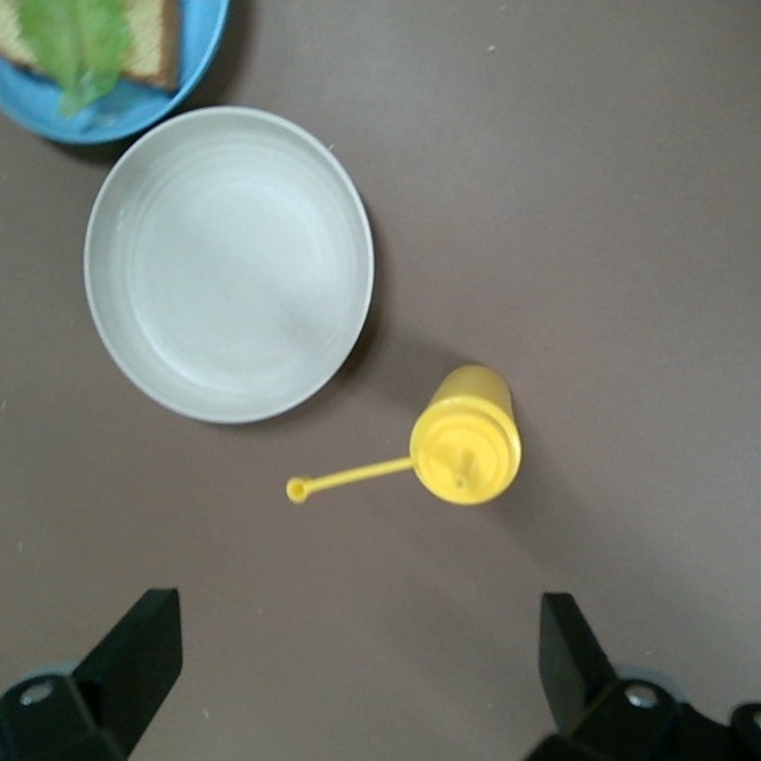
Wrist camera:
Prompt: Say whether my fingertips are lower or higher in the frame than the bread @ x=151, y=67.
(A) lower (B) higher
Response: A

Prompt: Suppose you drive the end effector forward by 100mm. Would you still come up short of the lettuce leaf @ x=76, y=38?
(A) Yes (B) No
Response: A

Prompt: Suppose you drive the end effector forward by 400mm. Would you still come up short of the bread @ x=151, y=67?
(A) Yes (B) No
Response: B

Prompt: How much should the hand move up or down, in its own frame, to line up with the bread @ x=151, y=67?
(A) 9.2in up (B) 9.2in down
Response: A

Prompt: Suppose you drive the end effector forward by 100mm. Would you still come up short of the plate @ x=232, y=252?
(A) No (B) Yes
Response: B

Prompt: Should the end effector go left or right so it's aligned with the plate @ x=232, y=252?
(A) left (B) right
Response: A

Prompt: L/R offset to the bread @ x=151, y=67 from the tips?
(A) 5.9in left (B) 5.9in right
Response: A

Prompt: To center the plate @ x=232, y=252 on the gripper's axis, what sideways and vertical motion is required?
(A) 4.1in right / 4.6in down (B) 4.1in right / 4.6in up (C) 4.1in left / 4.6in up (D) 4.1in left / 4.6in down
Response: C

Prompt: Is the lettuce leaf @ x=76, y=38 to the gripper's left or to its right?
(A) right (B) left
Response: B

